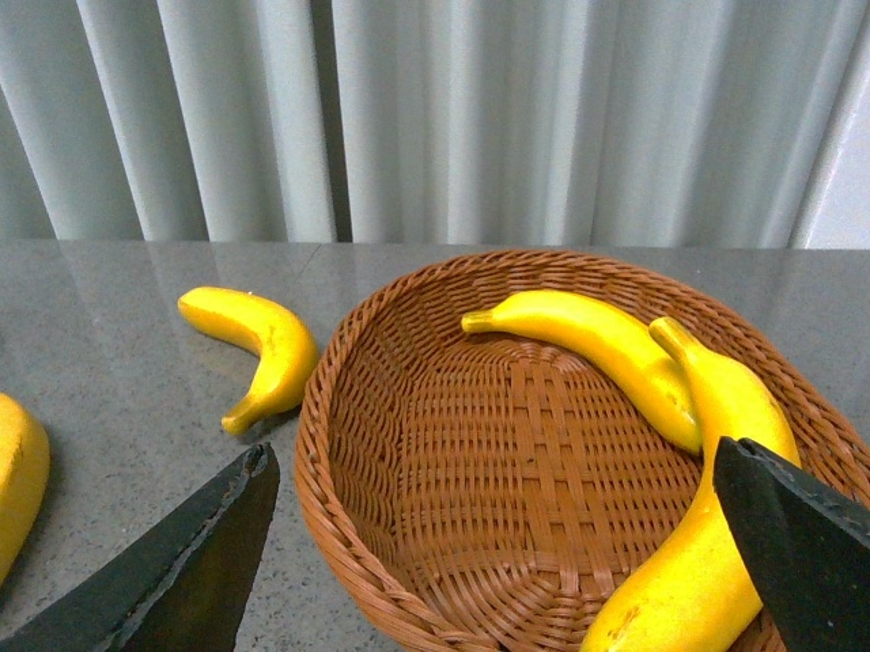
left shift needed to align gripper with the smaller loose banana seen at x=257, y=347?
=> Yes.
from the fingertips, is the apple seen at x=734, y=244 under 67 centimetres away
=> Not in this picture.
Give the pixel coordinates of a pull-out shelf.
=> Pull-out shelf not visible.
